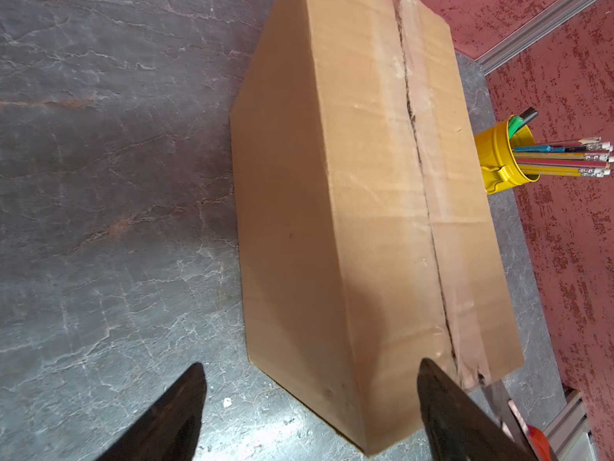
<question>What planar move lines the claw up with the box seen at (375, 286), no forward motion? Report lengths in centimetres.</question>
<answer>3 cm to the right; 1 cm up</answer>
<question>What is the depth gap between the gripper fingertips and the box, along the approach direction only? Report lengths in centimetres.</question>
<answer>3 cm</answer>
